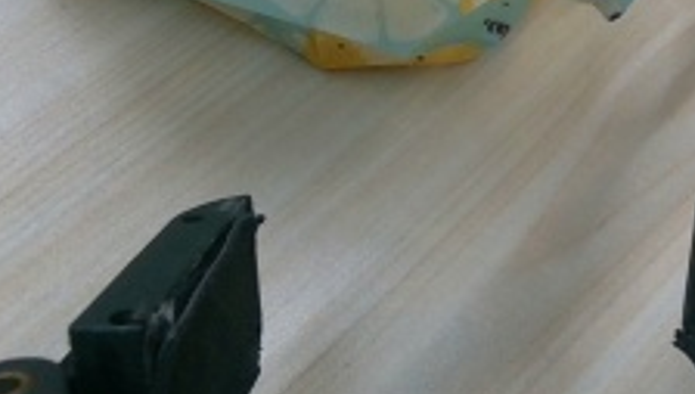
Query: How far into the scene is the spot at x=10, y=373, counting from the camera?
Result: 7.0 cm
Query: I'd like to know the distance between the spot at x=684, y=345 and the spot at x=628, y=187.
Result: 3.6 cm
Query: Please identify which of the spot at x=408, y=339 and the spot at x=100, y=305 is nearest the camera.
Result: the spot at x=100, y=305
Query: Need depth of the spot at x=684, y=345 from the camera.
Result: 11.4 cm
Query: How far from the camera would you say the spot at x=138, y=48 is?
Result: 16.1 cm
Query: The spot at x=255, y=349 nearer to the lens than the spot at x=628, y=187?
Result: yes
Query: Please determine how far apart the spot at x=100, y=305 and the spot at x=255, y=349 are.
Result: 4.3 cm
